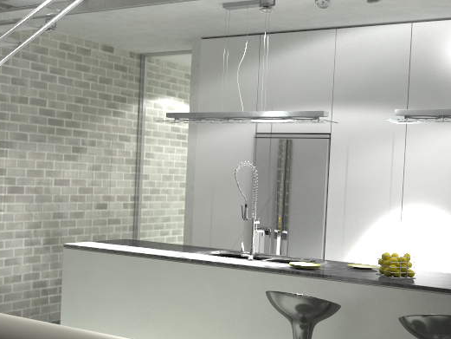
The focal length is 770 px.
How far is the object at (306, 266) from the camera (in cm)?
536.6
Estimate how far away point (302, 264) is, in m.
5.357
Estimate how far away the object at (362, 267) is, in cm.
553.6
